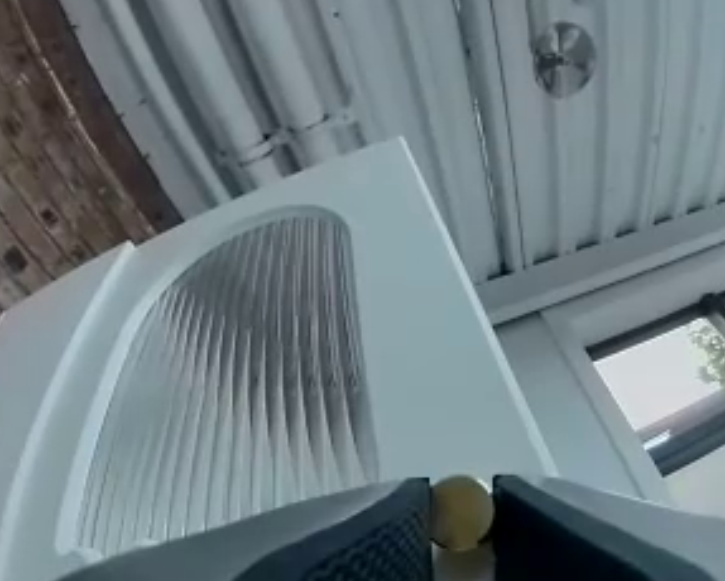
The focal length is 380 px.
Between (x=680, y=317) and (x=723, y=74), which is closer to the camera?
(x=723, y=74)

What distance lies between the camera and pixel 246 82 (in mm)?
1083

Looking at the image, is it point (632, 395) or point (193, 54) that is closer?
point (193, 54)

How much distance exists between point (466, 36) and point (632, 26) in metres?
0.671

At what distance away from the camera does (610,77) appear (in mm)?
1183

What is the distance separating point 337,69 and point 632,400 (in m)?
1.952

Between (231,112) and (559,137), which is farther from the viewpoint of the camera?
(559,137)

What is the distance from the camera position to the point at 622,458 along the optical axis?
1.103 meters

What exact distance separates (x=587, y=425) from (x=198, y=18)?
1.742 metres

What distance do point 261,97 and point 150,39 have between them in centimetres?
32.3

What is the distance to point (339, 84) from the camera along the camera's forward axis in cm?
122.8

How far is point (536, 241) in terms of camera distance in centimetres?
171.2

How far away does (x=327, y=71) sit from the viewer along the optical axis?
1.198 meters

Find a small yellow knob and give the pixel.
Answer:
(461, 519)

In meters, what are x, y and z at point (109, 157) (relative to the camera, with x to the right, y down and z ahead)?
(-0.600, -0.304, 0.832)

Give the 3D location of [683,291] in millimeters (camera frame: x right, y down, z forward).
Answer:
(1687, 2, 1582)

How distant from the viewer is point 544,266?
1.748 meters

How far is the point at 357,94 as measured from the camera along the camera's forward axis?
49.00 inches
